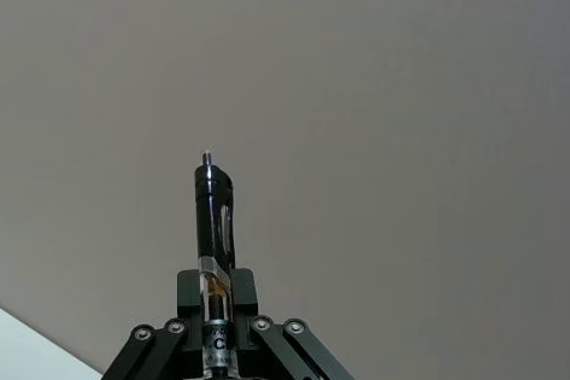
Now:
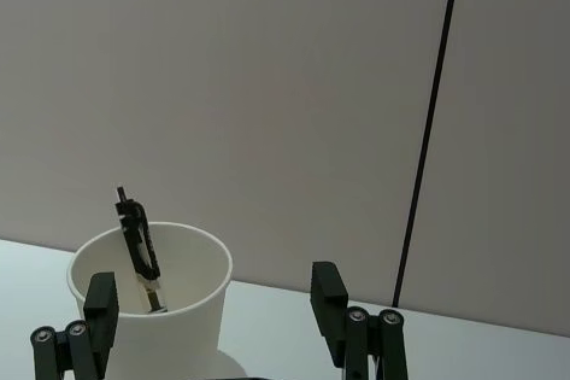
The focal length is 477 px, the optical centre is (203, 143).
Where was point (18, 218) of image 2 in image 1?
[55, 308]
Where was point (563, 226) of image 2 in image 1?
out of view
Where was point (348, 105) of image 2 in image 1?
[549, 313]
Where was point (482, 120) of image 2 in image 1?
out of view
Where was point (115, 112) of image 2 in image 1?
hidden
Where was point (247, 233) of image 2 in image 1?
out of view
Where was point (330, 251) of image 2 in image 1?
out of view
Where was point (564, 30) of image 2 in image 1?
out of view
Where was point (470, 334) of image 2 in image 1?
out of view
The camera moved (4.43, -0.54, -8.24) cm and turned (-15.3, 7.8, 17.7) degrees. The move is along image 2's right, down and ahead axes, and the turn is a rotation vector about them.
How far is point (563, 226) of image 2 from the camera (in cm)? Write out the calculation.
Same point in image 1: out of view, so can't triangulate
Depth by eye ≈ 34.9 cm
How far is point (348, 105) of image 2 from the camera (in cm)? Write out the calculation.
Same point in image 1: (549, 313)
Lens distortion: small
With the camera's turn undone = (549, 313) rotated by (15.3, -7.8, -17.7) degrees = (463, 83)
Parallax in x = 463 - 348 = 115 px
Pixels from centre = 463 - 203 = 260 px
Depth = (focal length · move right - pixels from centre · move ahead) / parallax = (477 · 4.43 - 260 · (-8.24)) / 115 = (2113.11 - (-2142.4)) / 115 = 4255.51 / 115 = 37.0 cm
